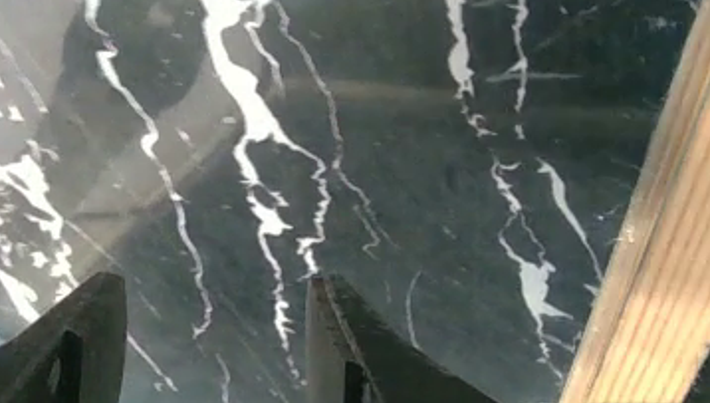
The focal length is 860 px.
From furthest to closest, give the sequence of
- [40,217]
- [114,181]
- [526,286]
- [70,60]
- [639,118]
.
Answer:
[40,217] → [114,181] → [70,60] → [526,286] → [639,118]

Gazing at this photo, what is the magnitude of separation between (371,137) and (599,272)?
5.2 cm

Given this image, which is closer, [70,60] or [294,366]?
[70,60]

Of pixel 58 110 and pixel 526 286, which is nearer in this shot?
pixel 526 286

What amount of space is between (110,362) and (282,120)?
72mm

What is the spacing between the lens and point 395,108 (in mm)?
171

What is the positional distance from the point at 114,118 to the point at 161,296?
6.6cm

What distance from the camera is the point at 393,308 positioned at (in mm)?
210

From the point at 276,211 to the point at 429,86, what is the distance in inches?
2.33

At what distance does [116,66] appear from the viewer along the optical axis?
20.1 centimetres

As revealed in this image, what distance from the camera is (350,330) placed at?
112 mm

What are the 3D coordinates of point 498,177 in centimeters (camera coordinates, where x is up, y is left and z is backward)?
(0.5, -2.7, -17.1)

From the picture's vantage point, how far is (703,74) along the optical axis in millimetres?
128

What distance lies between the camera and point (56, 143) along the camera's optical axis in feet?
0.762

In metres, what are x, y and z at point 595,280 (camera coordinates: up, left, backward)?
(-0.016, -0.047, -0.176)

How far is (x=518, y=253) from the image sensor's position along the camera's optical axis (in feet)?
0.592

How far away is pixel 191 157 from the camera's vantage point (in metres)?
0.210

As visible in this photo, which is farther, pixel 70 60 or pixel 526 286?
pixel 70 60

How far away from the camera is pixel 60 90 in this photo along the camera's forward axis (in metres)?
0.217

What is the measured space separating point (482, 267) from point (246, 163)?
0.193 feet

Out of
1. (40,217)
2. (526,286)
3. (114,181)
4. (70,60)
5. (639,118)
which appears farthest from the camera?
(40,217)

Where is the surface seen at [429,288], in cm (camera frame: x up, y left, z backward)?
(-2.0, -1.6, -19.9)

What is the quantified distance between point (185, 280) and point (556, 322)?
0.350ft
